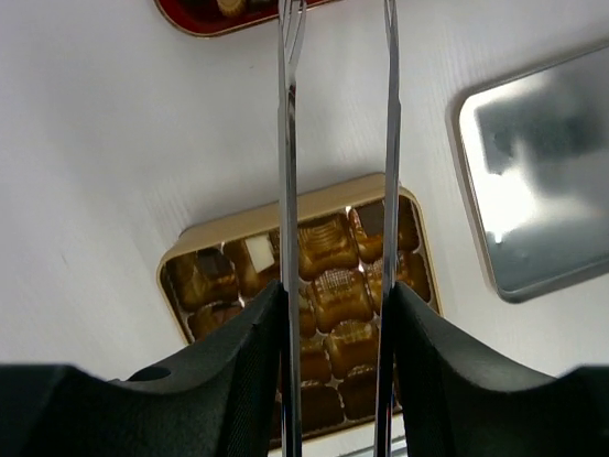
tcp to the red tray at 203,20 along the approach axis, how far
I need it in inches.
8
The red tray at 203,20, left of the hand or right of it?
left
